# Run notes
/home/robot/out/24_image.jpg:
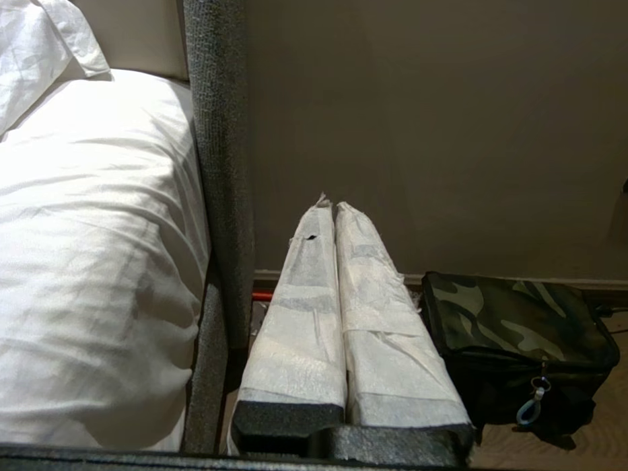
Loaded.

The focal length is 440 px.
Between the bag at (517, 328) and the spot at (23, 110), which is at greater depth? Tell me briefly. Probably the bag at (517, 328).
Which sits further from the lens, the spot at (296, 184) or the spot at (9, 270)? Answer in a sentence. The spot at (296, 184) lies farther out.
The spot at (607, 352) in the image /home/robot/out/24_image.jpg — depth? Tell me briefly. Depth: 76.3 centimetres.
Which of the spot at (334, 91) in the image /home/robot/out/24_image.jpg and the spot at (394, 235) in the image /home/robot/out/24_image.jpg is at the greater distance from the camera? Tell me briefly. the spot at (394, 235) in the image /home/robot/out/24_image.jpg
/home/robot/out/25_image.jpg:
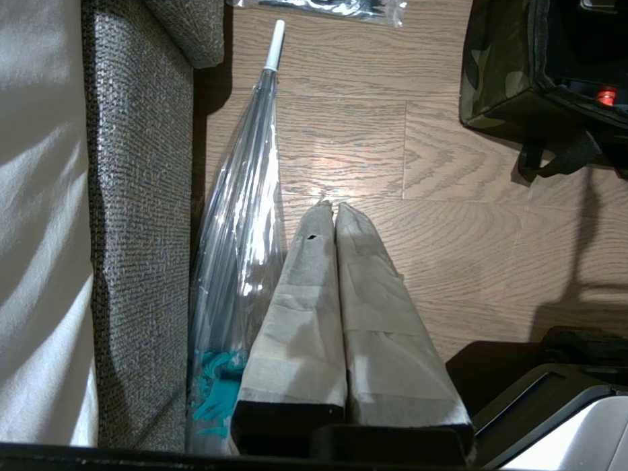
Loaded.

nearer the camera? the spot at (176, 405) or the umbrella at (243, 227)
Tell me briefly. Going with the spot at (176, 405).
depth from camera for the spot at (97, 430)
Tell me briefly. Approximately 25.7 centimetres.
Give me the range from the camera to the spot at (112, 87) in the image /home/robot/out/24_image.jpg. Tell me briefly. Somewhere near 50.4 centimetres.
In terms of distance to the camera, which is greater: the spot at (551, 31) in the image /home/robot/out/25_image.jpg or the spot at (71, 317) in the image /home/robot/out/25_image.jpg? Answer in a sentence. The farther one is the spot at (551, 31) in the image /home/robot/out/25_image.jpg.
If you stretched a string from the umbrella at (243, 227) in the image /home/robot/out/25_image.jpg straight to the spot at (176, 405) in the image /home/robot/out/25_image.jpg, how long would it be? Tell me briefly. Somewhere around 21.2 centimetres.
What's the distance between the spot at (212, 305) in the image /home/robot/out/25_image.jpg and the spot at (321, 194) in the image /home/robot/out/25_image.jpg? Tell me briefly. Approximately 20.6 centimetres.
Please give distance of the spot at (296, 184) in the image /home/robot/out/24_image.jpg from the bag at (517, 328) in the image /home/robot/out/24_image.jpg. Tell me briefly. Straight line: 48.3 centimetres.
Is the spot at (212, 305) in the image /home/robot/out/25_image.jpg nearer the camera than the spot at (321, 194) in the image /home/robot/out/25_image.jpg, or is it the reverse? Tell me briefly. The spot at (212, 305) in the image /home/robot/out/25_image.jpg.
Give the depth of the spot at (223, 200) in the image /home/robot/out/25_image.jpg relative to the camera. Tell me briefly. Roughly 53.9 centimetres from the viewpoint.
